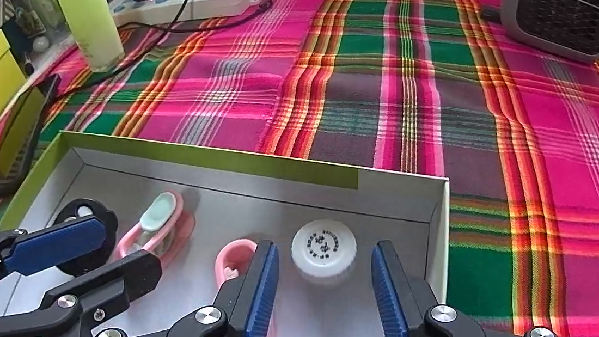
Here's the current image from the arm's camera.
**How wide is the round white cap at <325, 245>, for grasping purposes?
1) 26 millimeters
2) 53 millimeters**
1)

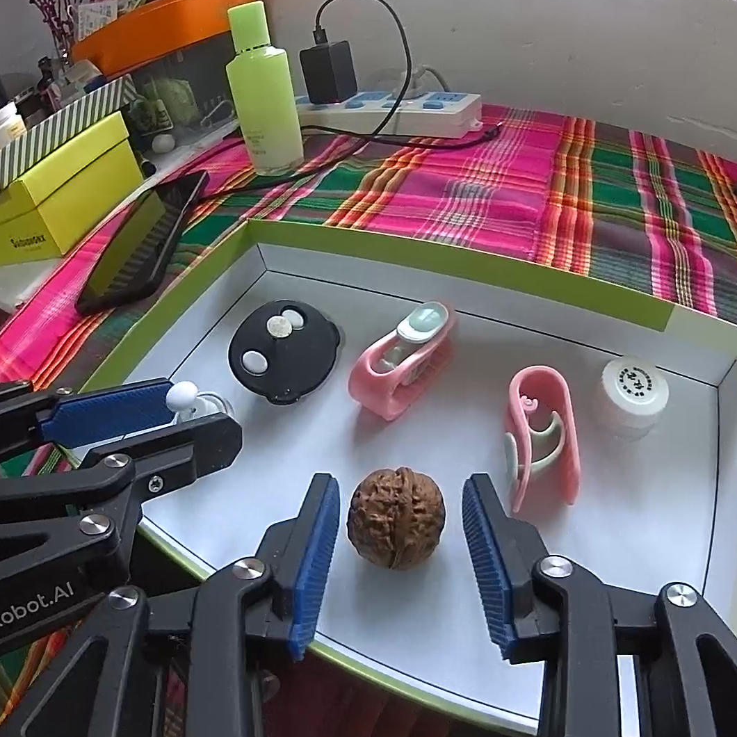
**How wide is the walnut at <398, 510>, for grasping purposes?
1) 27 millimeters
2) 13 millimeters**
1)

